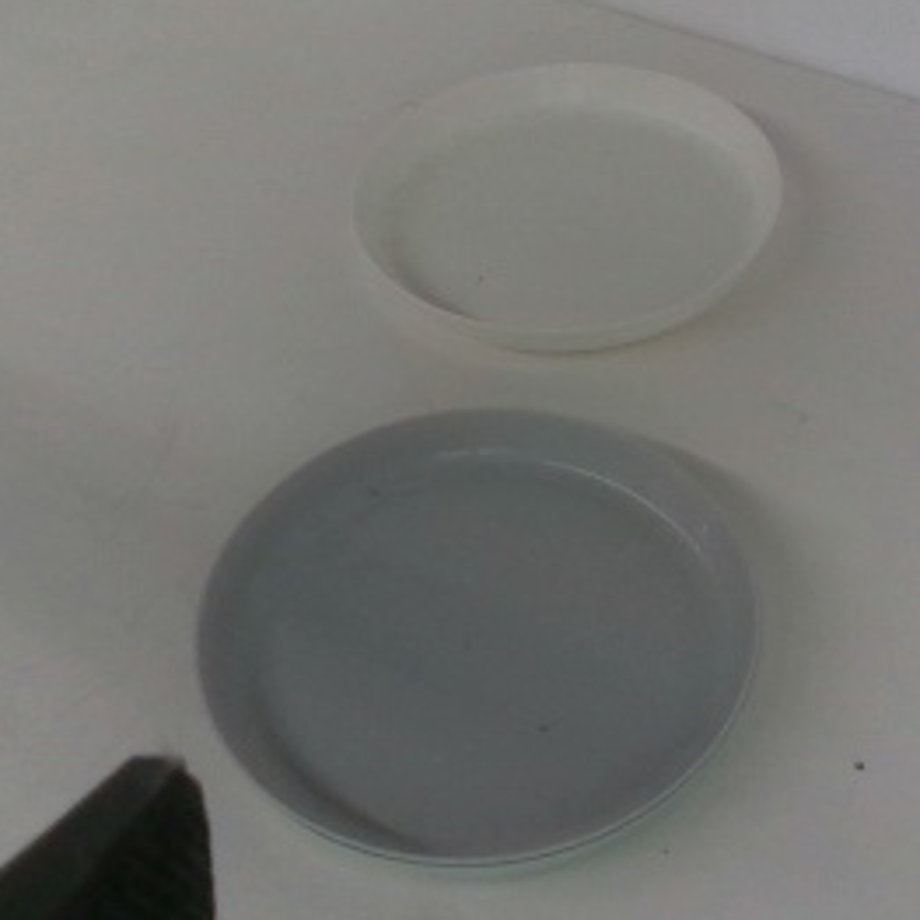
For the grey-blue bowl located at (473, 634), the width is 19 centimetres.
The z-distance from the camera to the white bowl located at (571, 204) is 68 centimetres.
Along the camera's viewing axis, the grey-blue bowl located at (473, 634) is 54 centimetres out.
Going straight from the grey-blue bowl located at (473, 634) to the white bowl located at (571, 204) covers 22 centimetres.
